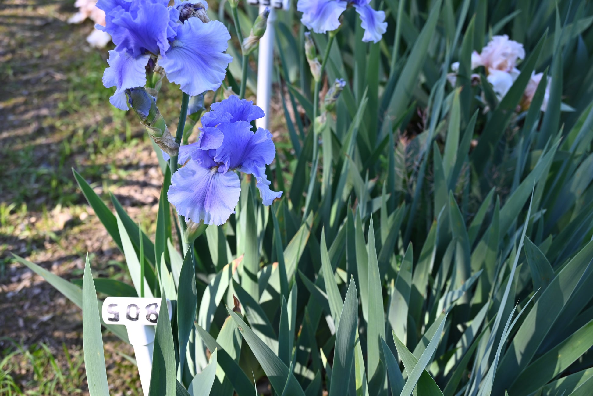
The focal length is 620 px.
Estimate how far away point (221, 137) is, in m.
0.645
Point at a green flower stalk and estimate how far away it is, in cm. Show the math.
Pixel: (152, 119)
Edge pixels: (132, 88), (175, 155)
Apparent size = √((175 - 132)² + (155 - 88)²) = 80 px
True size ≈ 8.5 cm
Depth = focal length × true size / apparent size = 620 × 8.5 / 80 = 65.9 cm
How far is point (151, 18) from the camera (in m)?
0.625
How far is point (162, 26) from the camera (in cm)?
62.8
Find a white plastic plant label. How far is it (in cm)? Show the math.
Pixel: (132, 310)
Edge pixels: (101, 310), (171, 310)
Apparent size = 171 - 101 = 70 px
True size ≈ 8.1 cm
Depth = focal length × true size / apparent size = 620 × 8.1 / 70 = 71.7 cm
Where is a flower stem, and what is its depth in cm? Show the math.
Pixel: (175, 158)
Edge pixels: (182, 252), (183, 92)
Apparent size = √((183 - 182)² + (252 - 92)²) = 160 px
True size ≈ 17.9 cm
Depth = focal length × true size / apparent size = 620 × 17.9 / 160 = 69.4 cm
